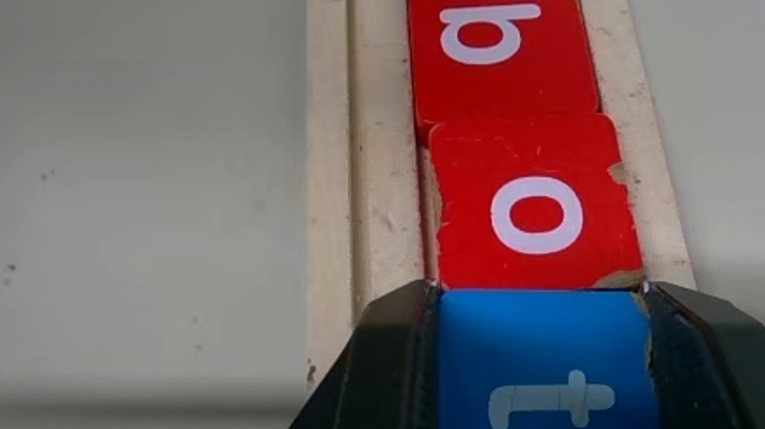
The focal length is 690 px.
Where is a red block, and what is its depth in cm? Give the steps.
Location: (538, 216)
Edge pixels: (442, 210), (626, 198)
Size in pixels = √((626 - 442)² + (210 - 198)²) = 184 px
True size ≈ 2.7 cm
Distance from the camera = focal length × true size / size in pixels = 690 × 2.7 / 184 = 10.1 cm
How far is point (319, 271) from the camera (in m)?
0.108
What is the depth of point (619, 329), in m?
0.091
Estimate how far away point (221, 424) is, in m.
0.099
